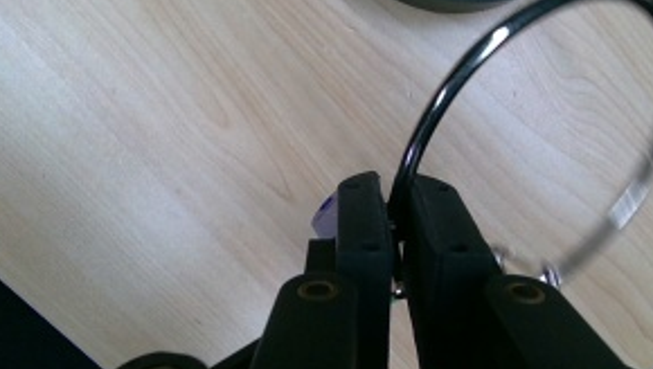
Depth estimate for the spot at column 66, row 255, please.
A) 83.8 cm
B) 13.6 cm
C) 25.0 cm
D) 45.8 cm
C)
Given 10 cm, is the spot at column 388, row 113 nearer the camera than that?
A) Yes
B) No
B)
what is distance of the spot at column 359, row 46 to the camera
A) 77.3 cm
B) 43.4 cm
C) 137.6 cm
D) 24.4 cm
D)
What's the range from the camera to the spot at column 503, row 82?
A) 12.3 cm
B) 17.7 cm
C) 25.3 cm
C)
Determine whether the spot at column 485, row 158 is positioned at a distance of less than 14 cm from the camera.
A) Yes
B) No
B)
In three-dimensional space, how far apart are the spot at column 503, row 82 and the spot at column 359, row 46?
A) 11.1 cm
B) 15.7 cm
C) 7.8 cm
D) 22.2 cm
C)
